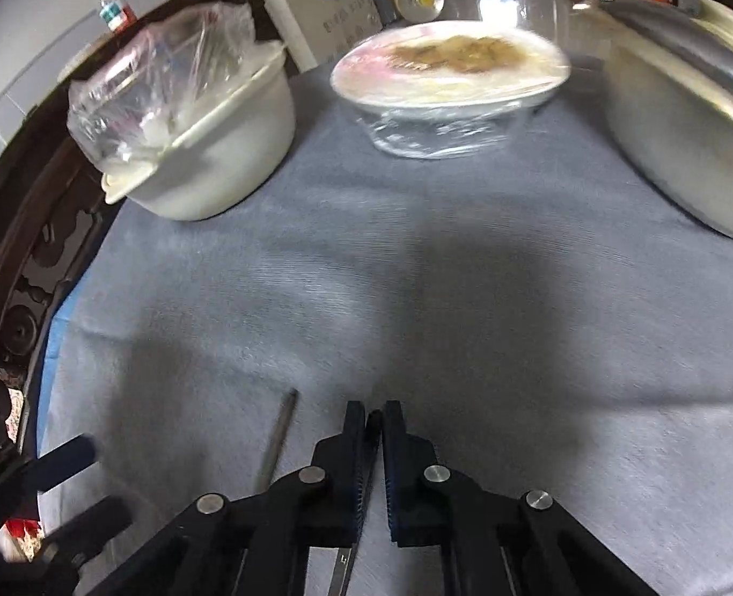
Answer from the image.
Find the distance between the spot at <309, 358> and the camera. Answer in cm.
approximately 15.4 cm
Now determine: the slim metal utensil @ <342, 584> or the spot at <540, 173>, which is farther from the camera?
the spot at <540, 173>
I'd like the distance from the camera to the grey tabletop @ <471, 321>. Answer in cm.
approximately 13.9 cm
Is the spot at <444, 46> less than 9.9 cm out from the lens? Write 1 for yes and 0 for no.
0
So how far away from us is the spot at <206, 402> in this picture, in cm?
approximately 16.1 cm
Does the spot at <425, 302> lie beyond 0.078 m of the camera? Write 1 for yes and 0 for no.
1
